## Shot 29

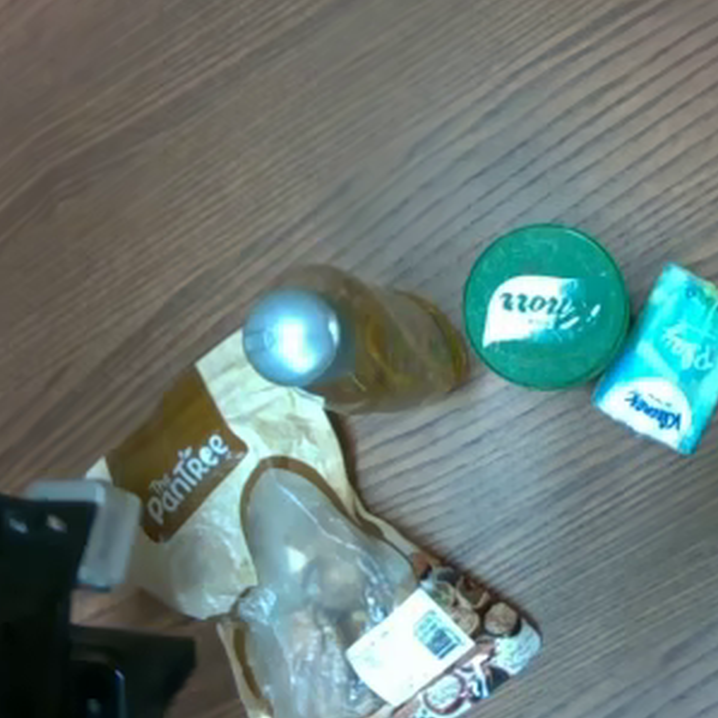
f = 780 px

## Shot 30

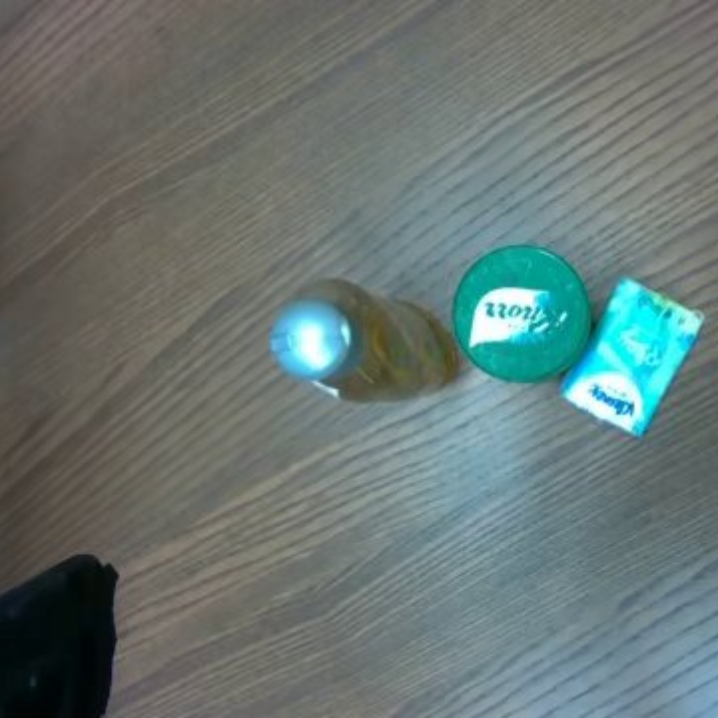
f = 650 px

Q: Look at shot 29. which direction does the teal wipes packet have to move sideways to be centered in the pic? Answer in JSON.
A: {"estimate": "left"}
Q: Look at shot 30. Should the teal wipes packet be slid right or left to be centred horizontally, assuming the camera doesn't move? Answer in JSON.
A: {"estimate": "left"}
